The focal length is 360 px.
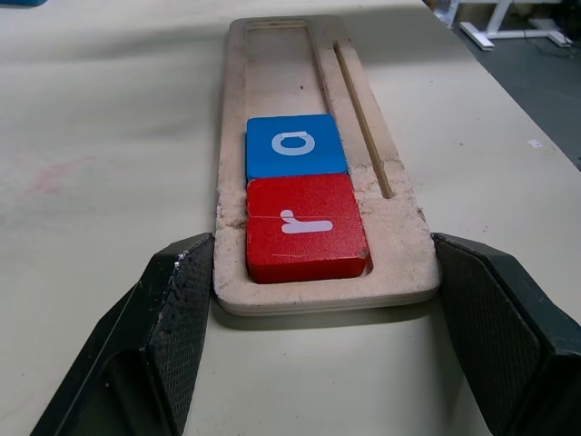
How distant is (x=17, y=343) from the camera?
8.4 cm

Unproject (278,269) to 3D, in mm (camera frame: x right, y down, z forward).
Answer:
(-3, 12, 88)

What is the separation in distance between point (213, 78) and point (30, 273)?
105 mm

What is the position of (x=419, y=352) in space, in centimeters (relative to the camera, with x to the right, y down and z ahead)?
(3.1, 3.2, 8.5)

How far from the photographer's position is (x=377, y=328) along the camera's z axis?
0.09 m

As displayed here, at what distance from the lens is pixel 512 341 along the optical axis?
0.211 ft

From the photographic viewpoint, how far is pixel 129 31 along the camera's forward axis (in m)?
0.19

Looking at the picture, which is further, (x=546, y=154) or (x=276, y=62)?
(x=276, y=62)

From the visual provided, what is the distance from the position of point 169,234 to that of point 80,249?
2.5 cm

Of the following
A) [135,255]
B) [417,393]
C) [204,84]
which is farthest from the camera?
[204,84]

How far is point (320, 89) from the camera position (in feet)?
0.50

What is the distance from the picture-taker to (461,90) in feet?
0.54

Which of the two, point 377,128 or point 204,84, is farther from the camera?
point 204,84

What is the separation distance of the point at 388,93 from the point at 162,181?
0.336 feet

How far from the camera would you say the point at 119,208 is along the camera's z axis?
0.11 m

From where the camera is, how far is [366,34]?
0.19m

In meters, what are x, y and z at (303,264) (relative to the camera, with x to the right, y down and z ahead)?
(0.003, 0.011, 0.089)

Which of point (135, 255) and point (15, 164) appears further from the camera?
point (15, 164)

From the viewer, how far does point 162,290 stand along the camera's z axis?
0.225 ft

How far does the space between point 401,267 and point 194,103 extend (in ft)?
0.34

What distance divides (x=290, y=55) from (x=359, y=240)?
11.3 cm

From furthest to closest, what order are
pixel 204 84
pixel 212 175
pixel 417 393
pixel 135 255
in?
pixel 204 84 > pixel 212 175 > pixel 135 255 > pixel 417 393

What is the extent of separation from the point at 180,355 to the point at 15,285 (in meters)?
0.06
